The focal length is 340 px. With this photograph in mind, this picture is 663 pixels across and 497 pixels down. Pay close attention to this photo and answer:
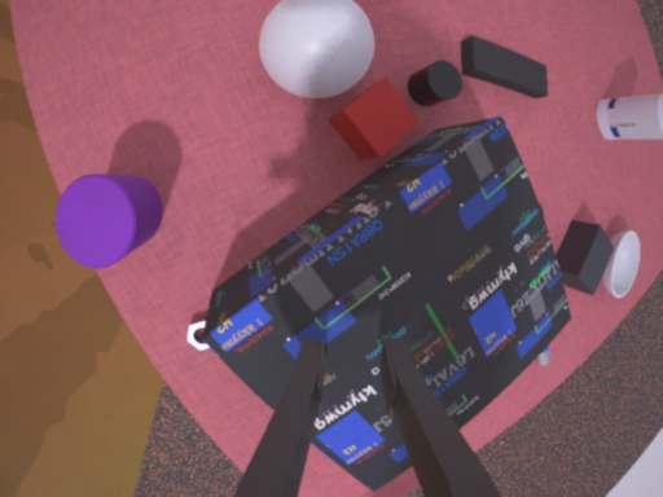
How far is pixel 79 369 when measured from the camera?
1.645 ft

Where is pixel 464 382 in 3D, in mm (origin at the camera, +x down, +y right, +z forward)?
(85, 85, 196)

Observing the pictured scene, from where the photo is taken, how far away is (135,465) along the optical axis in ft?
1.64

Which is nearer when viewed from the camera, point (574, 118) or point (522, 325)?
point (522, 325)

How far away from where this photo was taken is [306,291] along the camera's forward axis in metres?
0.16

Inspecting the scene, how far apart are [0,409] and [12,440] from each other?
45 mm

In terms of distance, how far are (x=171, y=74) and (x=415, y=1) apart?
7.47 inches

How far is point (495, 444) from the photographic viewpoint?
51.48 inches

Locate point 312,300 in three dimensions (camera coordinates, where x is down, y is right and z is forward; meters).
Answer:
(0.024, -0.009, 0.159)

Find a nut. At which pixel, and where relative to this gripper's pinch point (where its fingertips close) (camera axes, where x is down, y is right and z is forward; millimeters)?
[194,335], offset (9, -103, 62)

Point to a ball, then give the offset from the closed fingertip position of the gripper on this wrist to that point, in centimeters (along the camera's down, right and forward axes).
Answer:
(316, 45), offset (-15.0, -1.7, -0.7)

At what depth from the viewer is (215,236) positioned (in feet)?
0.70

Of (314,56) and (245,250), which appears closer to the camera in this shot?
(314,56)

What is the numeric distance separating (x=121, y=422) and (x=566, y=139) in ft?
2.79

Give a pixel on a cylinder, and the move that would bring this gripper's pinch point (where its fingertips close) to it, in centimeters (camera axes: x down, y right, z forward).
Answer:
[106,218], offset (-6.5, -11.6, -1.8)

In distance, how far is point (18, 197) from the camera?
49.3cm

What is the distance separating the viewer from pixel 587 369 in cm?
142.4

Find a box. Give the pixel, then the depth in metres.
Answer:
(405, 275), 0.169 metres

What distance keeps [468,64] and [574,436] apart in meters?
2.40

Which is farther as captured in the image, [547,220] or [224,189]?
[547,220]

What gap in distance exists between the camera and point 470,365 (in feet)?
0.64

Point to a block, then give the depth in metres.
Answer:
(374, 121), 0.191 metres
